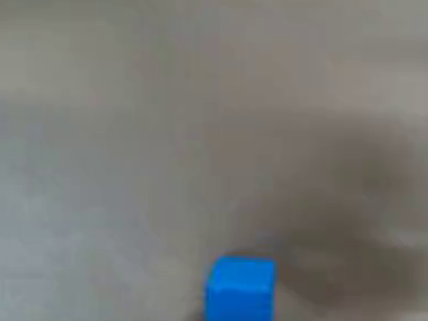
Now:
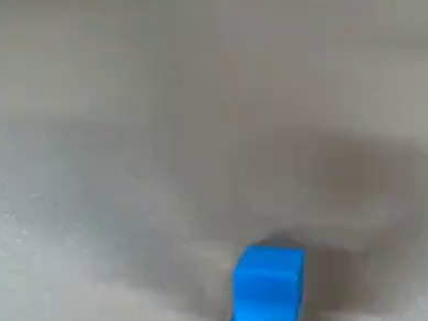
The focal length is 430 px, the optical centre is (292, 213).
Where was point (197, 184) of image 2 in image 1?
[140, 151]
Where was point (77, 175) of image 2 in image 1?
[16, 144]
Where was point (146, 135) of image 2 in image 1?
[85, 100]
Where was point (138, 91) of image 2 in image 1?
[75, 52]
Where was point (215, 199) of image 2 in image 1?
[159, 167]
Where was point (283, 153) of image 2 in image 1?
[227, 116]
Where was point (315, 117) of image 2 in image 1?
[259, 77]
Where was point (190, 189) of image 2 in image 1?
[133, 157]
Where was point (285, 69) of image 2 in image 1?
[226, 26]
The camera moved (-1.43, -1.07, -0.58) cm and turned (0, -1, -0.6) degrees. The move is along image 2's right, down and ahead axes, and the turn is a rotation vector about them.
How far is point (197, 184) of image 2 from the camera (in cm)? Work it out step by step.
Match in image 1: (140, 151)
Lens distortion: small
Without the rotation = (140, 151) rotated by (0, 1, 0.6) degrees = (149, 150)
Shift in x = 149 - 197 = -48 px
Pixels from centre = 149 - 292 = -143 px
Depth = (focal length * move right - pixels from centre * move ahead) / shift = (430 * (-1.43) - (-143) * (-0.58)) / (-48) = (-614.9 - 82.94) / (-48) = -697.84 / (-48) = 14.5 cm
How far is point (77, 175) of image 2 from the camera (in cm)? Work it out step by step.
Match in image 1: (16, 144)
Lens distortion: small
Without the rotation = (16, 144) rotated by (0, 1, 0.6) degrees = (27, 142)
Shift in x = 27 - 77 = -50 px
Pixels from centre = 27 - 292 = -265 px
Depth = (focal length * move right - pixels from centre * move ahead) / shift = (430 * (-1.43) - (-265) * (-0.58)) / (-50) = (-614.9 - 153.7) / (-50) = -768.6 / (-50) = 15.4 cm
